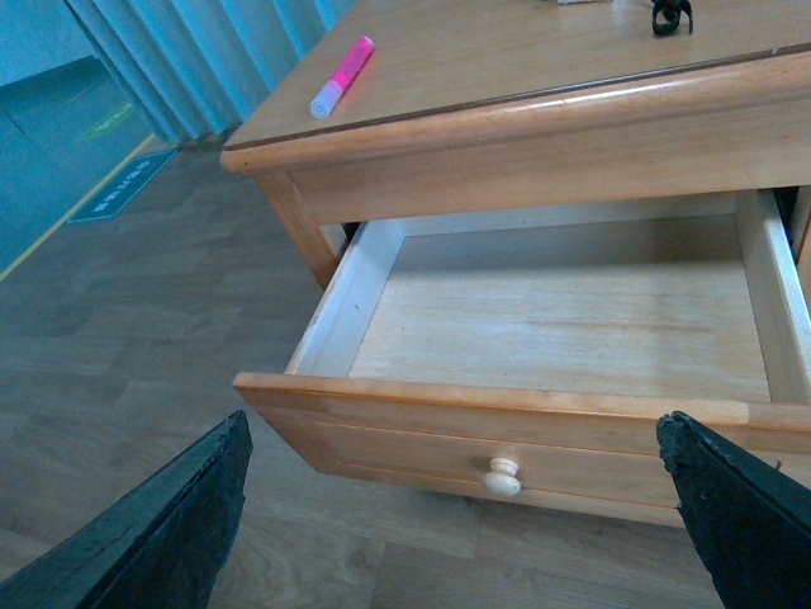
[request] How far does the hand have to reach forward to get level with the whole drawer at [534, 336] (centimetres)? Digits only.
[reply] 30.1
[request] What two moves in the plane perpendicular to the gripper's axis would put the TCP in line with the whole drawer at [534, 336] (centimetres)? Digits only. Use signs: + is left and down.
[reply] [-10.4, 17.5]
